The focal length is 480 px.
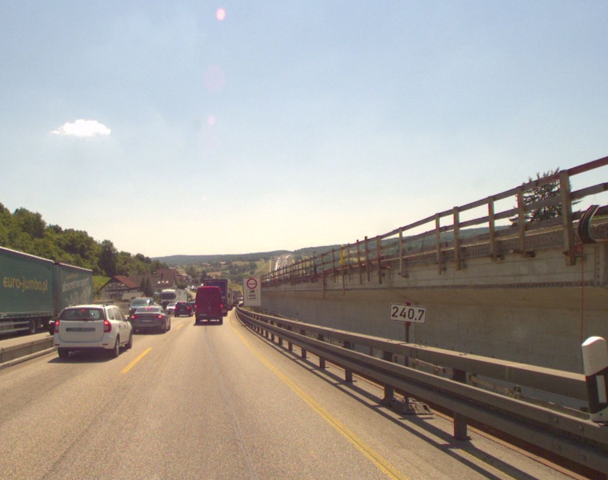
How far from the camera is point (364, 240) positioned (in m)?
22.4

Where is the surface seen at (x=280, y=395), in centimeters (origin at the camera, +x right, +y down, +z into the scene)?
(-42, 251, 772)

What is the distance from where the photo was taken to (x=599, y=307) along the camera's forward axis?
11.9 meters

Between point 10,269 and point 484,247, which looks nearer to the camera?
point 484,247

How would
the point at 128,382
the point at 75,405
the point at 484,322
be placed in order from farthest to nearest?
the point at 484,322 > the point at 128,382 > the point at 75,405

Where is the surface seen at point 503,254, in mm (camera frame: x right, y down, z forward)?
(4691, 447, 13429)

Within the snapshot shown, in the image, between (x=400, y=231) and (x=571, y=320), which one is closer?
(x=571, y=320)

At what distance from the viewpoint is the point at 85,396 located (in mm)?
7067

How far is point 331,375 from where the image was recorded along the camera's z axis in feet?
33.3

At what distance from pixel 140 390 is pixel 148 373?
78.9 inches

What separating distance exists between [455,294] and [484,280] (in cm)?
224

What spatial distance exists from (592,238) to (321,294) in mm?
22778

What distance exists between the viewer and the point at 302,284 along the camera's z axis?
36695 millimetres

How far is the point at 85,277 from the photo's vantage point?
1232 inches

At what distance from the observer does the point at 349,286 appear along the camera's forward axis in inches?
996

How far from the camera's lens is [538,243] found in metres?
12.4

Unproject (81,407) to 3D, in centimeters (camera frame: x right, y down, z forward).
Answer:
(-325, 240, 630)

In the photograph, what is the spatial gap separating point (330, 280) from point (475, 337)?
41.9 feet

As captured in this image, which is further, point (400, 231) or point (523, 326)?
point (400, 231)

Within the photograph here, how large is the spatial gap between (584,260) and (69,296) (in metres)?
26.1

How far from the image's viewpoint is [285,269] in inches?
1679

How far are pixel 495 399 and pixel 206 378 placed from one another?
6.08 meters

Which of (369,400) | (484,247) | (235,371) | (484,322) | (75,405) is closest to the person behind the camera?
(75,405)
